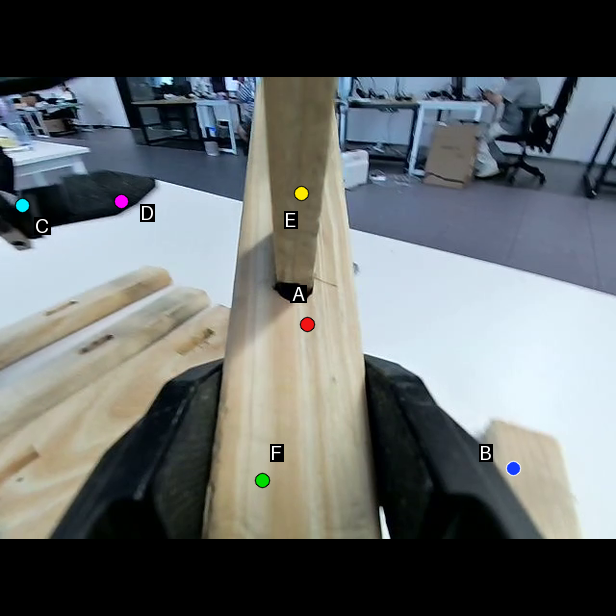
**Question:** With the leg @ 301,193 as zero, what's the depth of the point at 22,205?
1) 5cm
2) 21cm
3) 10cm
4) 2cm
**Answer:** 3

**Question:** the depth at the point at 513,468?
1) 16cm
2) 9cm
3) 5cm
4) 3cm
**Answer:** 1

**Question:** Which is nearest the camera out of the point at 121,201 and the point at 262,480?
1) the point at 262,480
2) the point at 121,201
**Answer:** 1

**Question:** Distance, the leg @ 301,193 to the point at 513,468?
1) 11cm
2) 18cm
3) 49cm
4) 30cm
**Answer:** 2

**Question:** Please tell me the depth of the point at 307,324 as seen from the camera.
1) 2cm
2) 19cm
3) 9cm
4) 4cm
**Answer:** 3

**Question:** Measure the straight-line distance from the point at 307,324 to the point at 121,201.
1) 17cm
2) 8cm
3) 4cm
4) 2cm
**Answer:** 1

